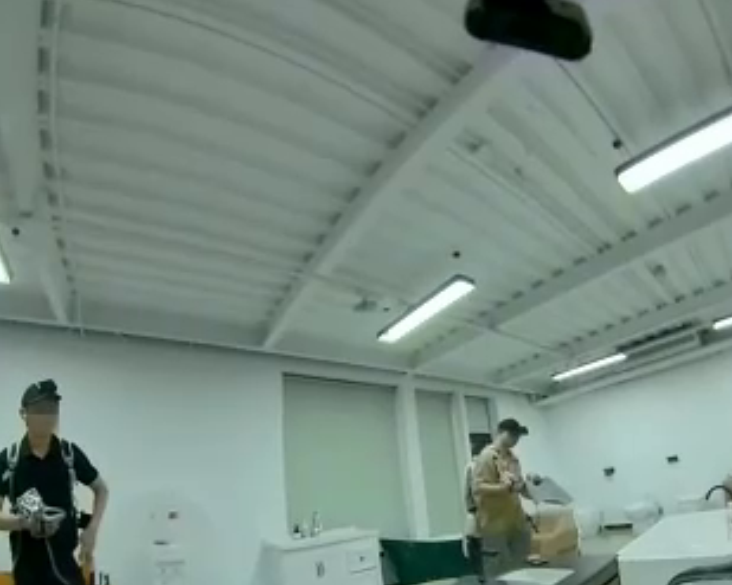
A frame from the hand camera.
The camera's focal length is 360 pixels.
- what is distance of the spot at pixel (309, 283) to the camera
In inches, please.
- The depth is 111.1 in.
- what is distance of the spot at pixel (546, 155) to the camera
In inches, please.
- The depth is 76.8 in.
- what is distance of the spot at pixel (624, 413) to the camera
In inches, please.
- The depth is 167.8 in.
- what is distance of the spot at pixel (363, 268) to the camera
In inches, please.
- The depth is 118.0 in.
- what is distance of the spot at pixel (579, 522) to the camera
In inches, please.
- The depth is 149.2 in.
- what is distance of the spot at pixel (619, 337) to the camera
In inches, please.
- The depth is 146.0 in.
